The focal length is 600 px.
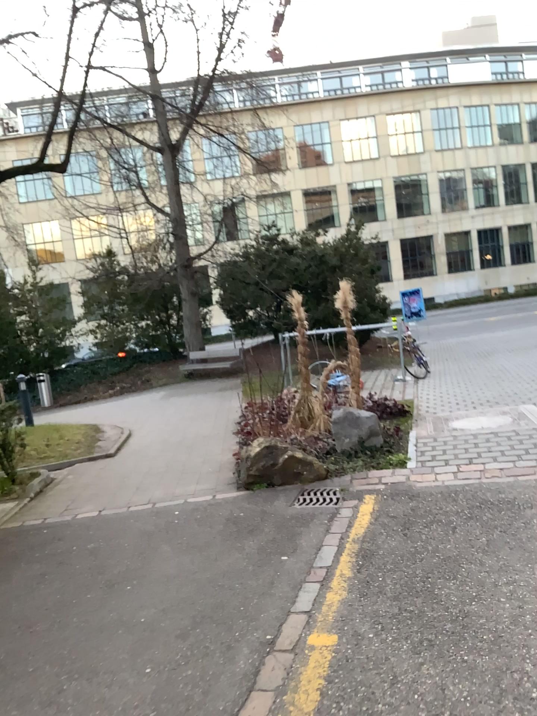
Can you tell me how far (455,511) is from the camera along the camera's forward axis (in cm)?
407

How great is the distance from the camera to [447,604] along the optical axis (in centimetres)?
288

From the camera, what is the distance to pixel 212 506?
195 inches

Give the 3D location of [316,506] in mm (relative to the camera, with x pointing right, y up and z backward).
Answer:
(380, -1214, -4648)

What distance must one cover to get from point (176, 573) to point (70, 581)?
0.68m

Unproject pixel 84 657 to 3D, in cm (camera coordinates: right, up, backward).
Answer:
(-87, -145, -283)

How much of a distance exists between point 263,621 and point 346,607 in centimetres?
43

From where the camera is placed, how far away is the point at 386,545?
369 centimetres

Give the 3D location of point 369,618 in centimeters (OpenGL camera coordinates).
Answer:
(49, -128, -286)

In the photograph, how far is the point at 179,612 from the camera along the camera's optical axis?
124 inches

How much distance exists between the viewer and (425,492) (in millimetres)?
4582

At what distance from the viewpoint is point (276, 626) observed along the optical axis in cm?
292

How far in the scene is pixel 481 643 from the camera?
2525 millimetres

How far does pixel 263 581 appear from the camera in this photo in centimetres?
342
